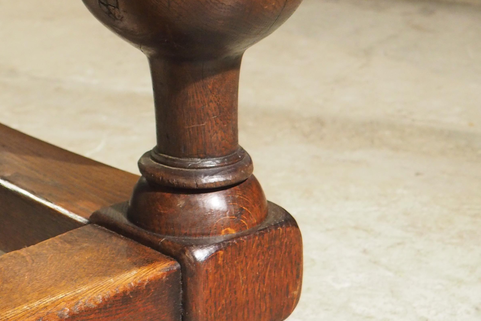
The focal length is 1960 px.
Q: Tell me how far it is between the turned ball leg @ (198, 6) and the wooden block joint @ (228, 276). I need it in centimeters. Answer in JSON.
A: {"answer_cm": 21}
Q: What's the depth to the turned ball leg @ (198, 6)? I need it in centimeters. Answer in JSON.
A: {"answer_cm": 138}
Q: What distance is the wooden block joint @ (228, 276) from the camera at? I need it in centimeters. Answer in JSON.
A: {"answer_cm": 144}
